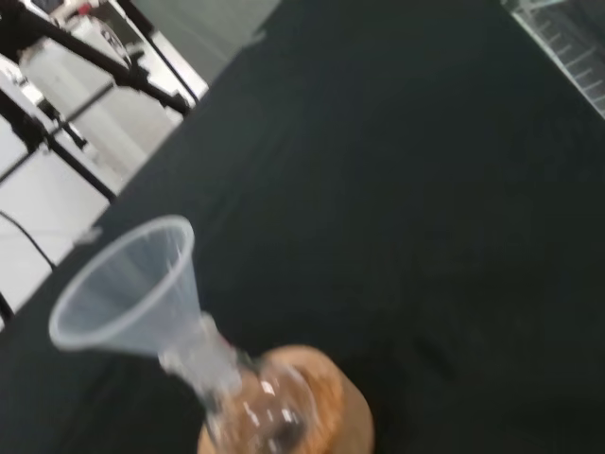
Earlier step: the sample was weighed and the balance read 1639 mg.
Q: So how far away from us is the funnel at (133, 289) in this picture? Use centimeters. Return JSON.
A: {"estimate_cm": 24.1}
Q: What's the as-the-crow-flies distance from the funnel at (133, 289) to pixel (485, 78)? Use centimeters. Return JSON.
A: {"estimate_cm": 32.0}
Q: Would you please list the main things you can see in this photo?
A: I can see a translucent funnel, a clear glass vessel, a brown rounded base, a large dark surface, and some black bars in the background.
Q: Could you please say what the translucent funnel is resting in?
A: The funnel is resting in the neck of a clear glass vessel.
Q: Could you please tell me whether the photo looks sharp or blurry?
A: The photo looks somewhat blurry, with soft edges throughout.
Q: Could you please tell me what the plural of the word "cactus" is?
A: The plural of "cactus" is "cacti", although "cactuses" is also accepted.
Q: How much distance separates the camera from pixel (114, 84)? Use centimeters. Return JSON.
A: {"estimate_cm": 88.2}
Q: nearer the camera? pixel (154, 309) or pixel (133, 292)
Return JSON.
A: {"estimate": "pixel (154, 309)"}
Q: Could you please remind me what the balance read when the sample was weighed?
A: The balance read 1639 mg.
